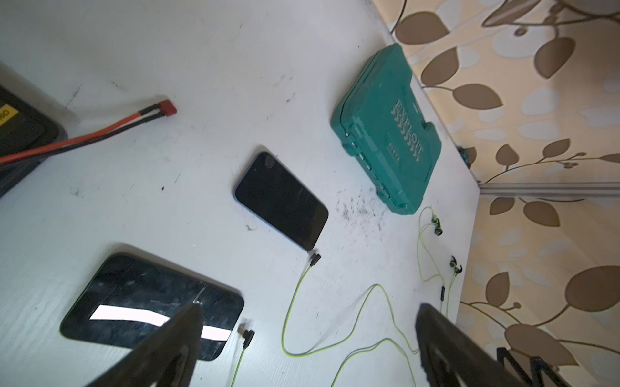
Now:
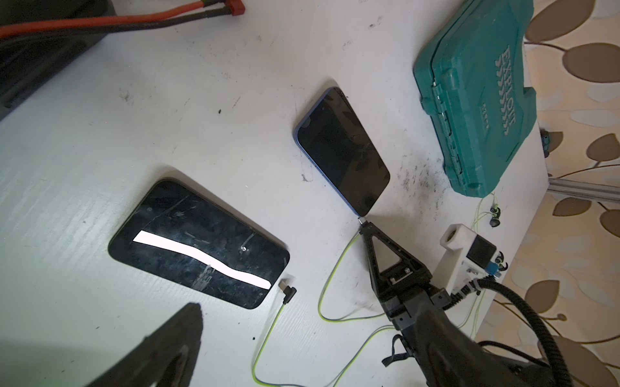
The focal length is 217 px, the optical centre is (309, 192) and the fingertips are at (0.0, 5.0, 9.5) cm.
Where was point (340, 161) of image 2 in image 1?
[278, 208]
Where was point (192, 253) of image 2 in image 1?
[145, 317]
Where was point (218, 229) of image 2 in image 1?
[169, 289]
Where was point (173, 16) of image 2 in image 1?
[114, 129]
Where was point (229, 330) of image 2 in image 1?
out of view
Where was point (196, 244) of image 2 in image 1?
[149, 307]
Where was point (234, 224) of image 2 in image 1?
[185, 282]
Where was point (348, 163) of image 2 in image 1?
[286, 208]
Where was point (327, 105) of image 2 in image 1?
[258, 166]
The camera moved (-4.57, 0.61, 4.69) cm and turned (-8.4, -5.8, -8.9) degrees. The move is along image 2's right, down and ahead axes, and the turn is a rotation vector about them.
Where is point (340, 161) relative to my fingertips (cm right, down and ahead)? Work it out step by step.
Match in image 1: (278, 208)
Lens distortion: small
Corrected for the turn = (278, 208) rotated by (8.4, 5.8, 8.9) degrees = (300, 173)
Shift in x = 300 - 340 = -40 px
Pixels from centre = 300 - 309 = -9 px
Depth = (focal length * move right - pixels from centre * move ahead) / shift = (217 * (-4.57) - (-9) * 4.69) / (-40) = (-991.69 - (-42.21)) / (-40) = -949.48 / (-40) = 23.7 cm
Right of the camera ~ 3.4 cm
Down from the camera ~ -3.2 cm
Offset = (right, down, depth) - fingertips = (3.4, -3.2, 23.7) - (0.0, 5.0, 9.5) = (3.4, -8.2, 14.2) cm
Between the fingers? no
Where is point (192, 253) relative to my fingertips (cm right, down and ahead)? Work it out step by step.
Match in image 1: (145, 317)
Lens distortion: small
Corrected for the turn = (145, 317) rotated by (8.4, 5.8, 8.9) degrees = (173, 250)
Shift in x = 173 - 192 = -19 px
Pixels from centre = 173 - 309 = -136 px
Depth = (focal length * move right - pixels from centre * move ahead) / shift = (217 * (-4.57) - (-136) * 4.69) / (-19) = (-991.69 - (-637.84)) / (-19) = -353.85 / (-19) = 18.6 cm
Right of the camera ~ -10.0 cm
Down from the camera ~ 4.9 cm
Offset = (right, down, depth) - fingertips = (-10.0, 4.9, 18.6) - (0.0, 5.0, 9.5) = (-10.0, -0.1, 9.1) cm
Between the fingers? no
